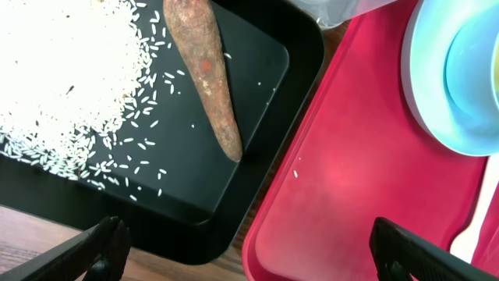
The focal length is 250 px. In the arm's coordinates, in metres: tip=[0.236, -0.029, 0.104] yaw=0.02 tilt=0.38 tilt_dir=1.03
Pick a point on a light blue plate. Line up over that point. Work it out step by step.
Light blue plate: at (468, 135)
Where the gripper would land: (219, 163)
Error right in the image ≈ 0.246 m
Error up in the image ≈ 0.021 m
Image right, in the arm's axes = (cos(yaw), sin(yaw)) = (cos(0.02), sin(0.02)) = (1.000, 0.020)
Image up, in the arm's axes = (-sin(yaw), cos(yaw)) = (-0.020, 1.000)
Move = error right × image right + error up × image up = 0.246 × (1.000, 0.020) + 0.021 × (-0.020, 1.000) = (0.246, 0.026) m
Target = tip + move = (0.236, -0.029) + (0.246, 0.026) = (0.482, -0.003) m
Length of the move = √(0.246² + 0.026²) = 0.247 m
Already lined up (within 0.02 m)? 0.247 ≥ 0.02, so no
